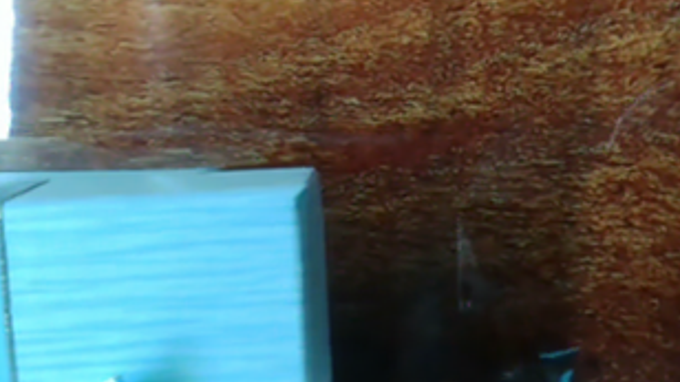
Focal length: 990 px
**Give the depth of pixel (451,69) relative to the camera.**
about 28.1 centimeters

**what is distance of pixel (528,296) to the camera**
about 28.3 centimeters

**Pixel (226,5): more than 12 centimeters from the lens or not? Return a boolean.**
true

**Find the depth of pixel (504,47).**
about 27.5 centimeters

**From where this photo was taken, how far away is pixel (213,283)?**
about 24.0 centimeters

